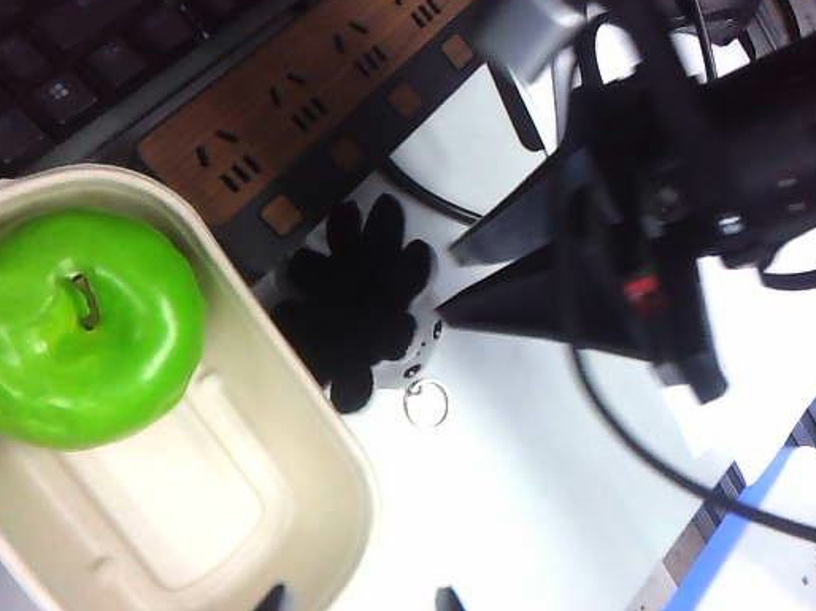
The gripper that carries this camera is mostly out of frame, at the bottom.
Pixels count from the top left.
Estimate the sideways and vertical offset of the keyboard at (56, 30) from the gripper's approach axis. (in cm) 12.7 cm left and 4.1 cm up
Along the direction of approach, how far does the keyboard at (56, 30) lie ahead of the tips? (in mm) 206 mm
